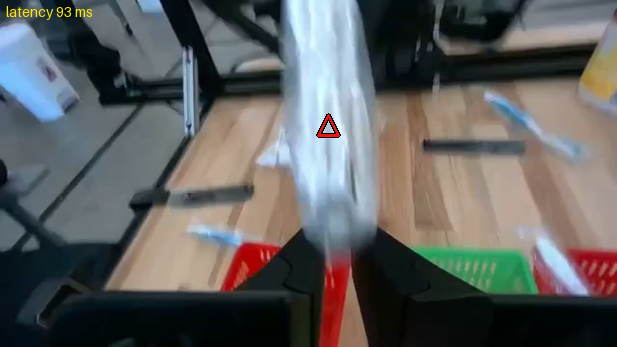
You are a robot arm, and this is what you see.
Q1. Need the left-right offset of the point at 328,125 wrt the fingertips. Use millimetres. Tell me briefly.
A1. Close to 5 mm to the left.

